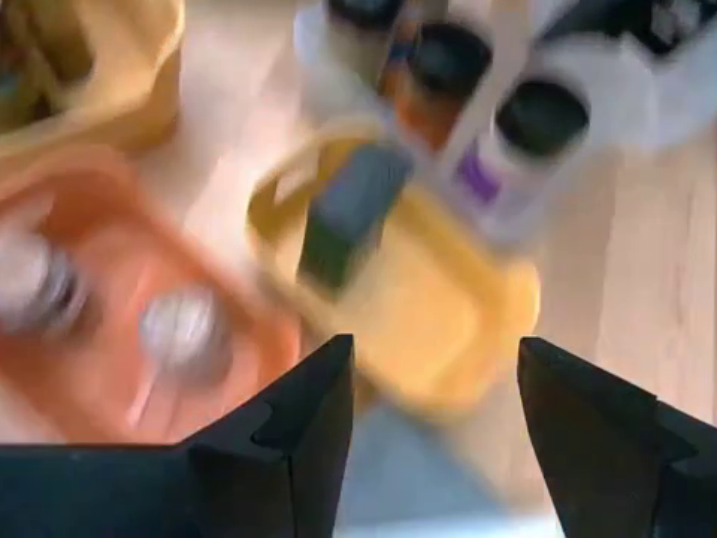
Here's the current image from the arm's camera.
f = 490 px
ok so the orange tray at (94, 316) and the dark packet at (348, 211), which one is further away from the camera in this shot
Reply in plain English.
The orange tray.
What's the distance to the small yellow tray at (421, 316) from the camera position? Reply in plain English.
I'd estimate 30.2 centimeters.
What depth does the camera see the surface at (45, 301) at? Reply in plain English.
21.9 centimeters from the camera.
